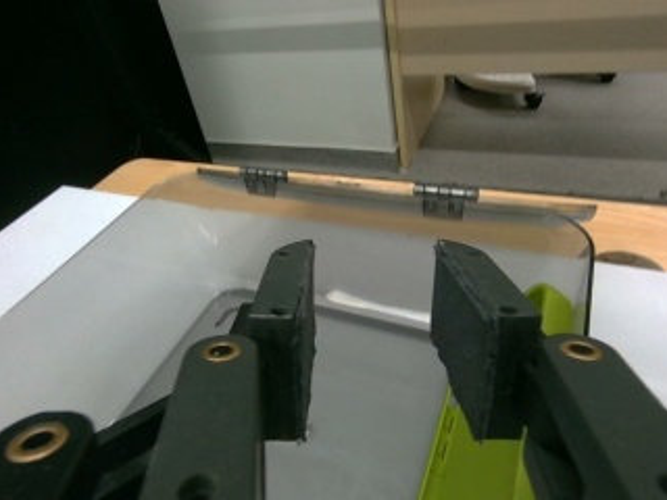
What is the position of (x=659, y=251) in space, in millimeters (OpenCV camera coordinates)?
(230, 1, 314)

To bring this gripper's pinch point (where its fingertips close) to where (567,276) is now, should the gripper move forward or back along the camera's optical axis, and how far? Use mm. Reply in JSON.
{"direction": "forward", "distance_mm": 72}

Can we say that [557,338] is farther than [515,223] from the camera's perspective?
No

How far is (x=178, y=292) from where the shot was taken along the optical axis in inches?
11.67

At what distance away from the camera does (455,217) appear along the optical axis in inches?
8.34

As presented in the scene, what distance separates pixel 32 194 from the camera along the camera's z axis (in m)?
1.296

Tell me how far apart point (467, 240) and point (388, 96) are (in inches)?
48.94

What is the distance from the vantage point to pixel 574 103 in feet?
5.522

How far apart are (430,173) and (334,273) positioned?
4.102 feet

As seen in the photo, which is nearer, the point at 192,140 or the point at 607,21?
the point at 607,21

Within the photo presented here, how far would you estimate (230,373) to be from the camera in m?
0.063

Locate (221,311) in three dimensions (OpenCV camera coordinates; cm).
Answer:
(-7.8, 4.3, 31.7)

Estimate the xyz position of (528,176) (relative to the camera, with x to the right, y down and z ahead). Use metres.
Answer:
(0.608, -0.231, 1.404)

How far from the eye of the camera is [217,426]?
0.053m

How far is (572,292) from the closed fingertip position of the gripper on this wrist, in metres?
0.108

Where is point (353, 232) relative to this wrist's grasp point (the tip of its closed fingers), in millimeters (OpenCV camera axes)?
(6, -20, 244)

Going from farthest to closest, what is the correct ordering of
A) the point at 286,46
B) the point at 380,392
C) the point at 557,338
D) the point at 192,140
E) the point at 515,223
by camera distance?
1. the point at 192,140
2. the point at 286,46
3. the point at 380,392
4. the point at 515,223
5. the point at 557,338

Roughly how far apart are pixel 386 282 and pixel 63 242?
1.019 ft

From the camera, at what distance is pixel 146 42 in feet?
4.290

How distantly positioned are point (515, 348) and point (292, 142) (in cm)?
161.3

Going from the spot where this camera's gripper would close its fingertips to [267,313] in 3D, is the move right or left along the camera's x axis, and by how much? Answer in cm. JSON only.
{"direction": "left", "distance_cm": 2.0}

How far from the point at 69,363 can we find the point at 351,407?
0.484 feet

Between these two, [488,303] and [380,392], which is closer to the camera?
[488,303]

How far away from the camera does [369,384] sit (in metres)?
0.254

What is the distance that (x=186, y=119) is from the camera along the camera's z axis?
1.472m

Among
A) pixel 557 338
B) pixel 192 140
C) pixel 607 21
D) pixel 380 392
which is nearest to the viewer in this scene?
pixel 557 338

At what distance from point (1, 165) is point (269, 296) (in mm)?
1452
